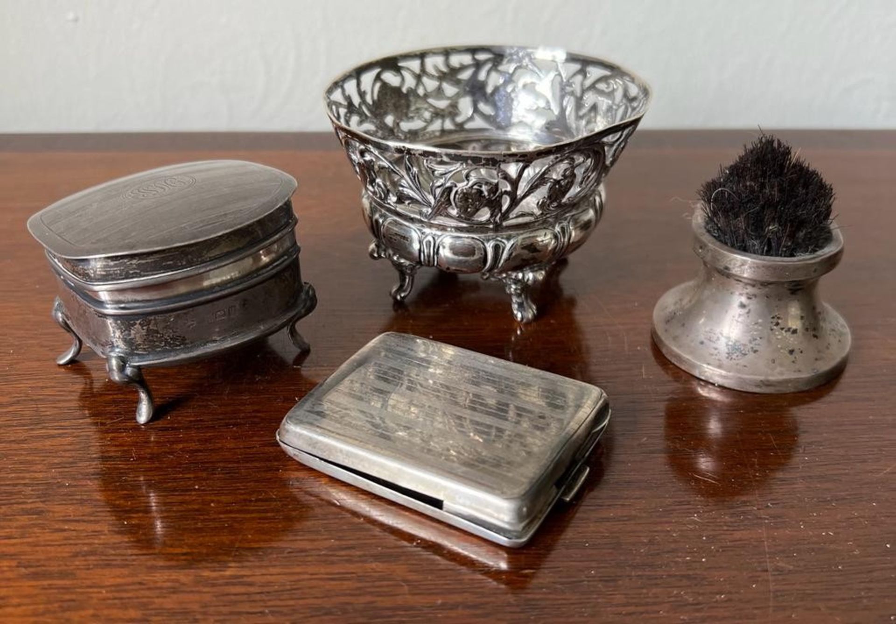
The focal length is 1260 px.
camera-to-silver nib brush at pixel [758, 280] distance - 270 mm.
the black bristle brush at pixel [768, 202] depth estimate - 269 mm.
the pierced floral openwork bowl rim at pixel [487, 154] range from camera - 269 mm.
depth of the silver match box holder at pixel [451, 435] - 250 mm.
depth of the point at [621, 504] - 249 mm.
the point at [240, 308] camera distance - 272 mm.
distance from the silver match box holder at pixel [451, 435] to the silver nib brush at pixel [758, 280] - 75 mm.
